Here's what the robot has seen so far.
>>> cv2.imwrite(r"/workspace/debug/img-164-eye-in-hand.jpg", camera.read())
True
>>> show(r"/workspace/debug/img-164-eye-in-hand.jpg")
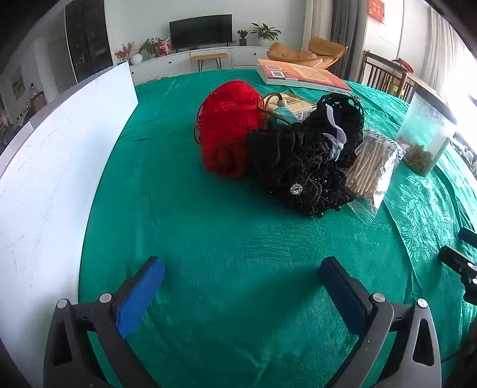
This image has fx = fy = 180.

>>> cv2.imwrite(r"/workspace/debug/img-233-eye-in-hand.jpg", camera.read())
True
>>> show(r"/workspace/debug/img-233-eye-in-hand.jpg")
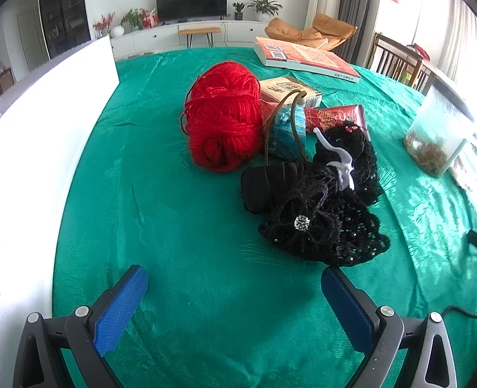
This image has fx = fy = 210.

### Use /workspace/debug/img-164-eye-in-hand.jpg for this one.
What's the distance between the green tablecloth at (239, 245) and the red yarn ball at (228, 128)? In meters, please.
My estimate is 0.083 m.

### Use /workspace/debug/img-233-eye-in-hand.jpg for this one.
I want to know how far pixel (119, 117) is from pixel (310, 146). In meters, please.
approx 0.222 m

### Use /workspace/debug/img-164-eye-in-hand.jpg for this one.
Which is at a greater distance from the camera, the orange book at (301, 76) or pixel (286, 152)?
The orange book at (301, 76) is the more distant one.

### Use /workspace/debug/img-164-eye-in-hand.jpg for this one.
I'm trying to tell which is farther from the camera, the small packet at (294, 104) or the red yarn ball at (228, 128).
The small packet is further.

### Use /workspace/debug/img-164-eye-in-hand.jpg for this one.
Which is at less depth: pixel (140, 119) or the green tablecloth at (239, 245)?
The green tablecloth at (239, 245) is nearer the lens.

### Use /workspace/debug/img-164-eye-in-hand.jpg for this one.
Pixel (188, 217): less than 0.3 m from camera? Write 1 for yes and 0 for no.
1

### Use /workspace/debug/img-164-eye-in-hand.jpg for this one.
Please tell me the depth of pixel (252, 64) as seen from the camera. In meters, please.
Depth: 2.027 m.

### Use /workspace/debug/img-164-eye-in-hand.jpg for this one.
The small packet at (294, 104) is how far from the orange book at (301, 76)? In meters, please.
It's about 0.200 m.

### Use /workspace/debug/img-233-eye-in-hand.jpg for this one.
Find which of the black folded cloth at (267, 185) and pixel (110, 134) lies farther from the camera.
Pixel (110, 134) is deeper.

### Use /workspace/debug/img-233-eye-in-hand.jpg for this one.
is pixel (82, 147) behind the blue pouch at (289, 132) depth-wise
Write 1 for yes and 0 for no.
1

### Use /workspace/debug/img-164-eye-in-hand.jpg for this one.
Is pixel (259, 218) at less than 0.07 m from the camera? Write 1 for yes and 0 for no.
0

